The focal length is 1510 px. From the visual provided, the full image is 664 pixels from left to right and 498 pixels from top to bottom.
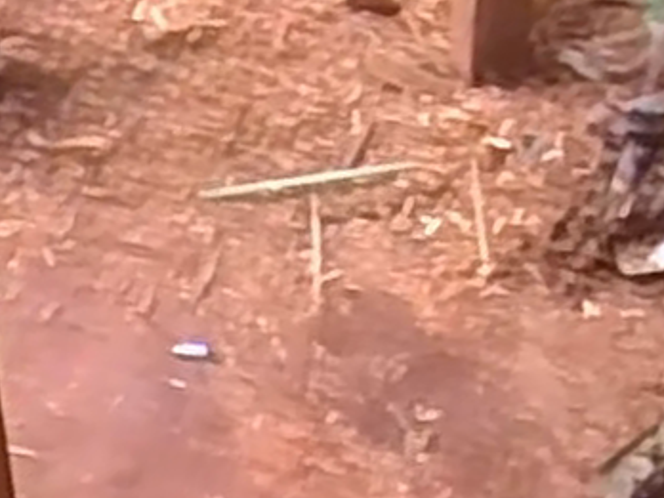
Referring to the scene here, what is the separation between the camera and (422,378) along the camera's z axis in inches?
63.37

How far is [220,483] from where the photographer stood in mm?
1590

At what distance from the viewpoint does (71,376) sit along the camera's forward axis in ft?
5.510

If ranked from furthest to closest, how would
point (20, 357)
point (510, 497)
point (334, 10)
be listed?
point (334, 10)
point (20, 357)
point (510, 497)

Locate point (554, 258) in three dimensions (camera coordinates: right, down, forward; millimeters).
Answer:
(239, 11, 1639)

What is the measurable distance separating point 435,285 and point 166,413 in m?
0.326

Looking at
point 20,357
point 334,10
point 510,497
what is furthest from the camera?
point 334,10

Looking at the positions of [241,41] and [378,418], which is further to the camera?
[241,41]

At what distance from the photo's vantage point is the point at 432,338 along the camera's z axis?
5.334 feet

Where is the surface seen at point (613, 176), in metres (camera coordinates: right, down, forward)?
(0.300, -0.077, 1.626)

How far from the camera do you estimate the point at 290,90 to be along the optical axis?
5.907 feet

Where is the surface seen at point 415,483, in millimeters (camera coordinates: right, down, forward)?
(85, 242, 1552)

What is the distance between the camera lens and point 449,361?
1610mm

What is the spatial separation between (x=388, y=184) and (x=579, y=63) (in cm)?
29.1

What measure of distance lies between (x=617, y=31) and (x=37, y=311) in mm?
758

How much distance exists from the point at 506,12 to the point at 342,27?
0.711 ft

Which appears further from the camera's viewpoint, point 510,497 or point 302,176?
point 302,176

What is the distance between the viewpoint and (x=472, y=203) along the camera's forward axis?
1.683 metres

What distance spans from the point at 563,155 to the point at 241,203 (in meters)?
0.371

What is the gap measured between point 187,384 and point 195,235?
0.587ft

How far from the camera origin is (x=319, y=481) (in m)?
1.580

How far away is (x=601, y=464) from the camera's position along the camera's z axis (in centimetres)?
150.4

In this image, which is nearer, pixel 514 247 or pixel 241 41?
pixel 514 247
